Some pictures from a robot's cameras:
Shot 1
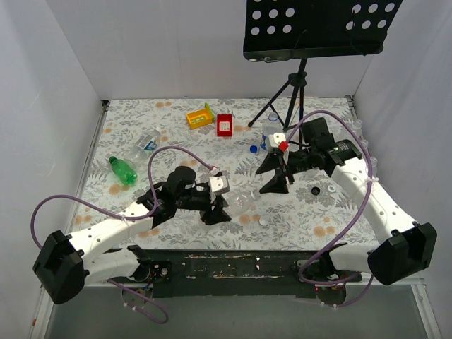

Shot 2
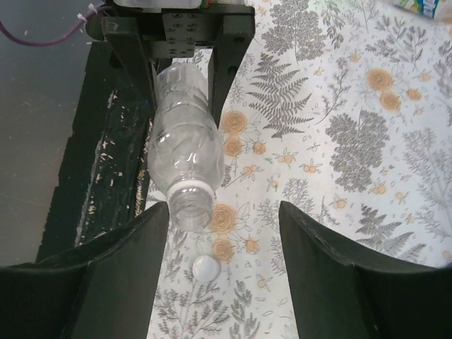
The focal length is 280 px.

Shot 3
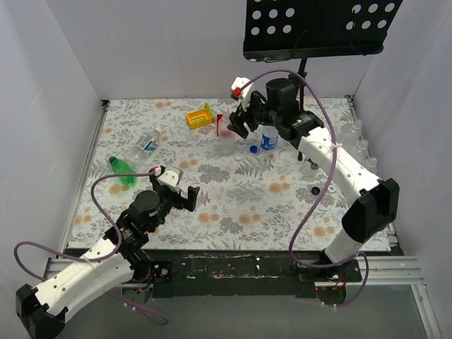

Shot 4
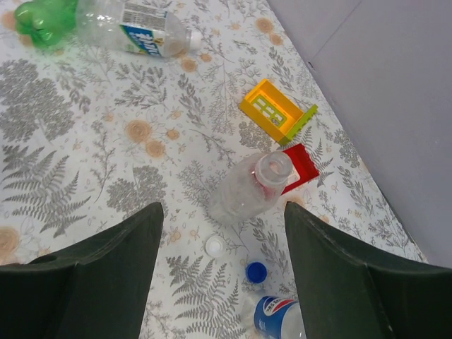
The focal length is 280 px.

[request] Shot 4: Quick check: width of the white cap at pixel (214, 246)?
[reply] Measured across, the white cap at pixel (214, 246) comes to 0.028 m.
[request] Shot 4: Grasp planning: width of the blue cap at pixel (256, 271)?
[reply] A gripper closing on the blue cap at pixel (256, 271) needs an opening of about 0.031 m.
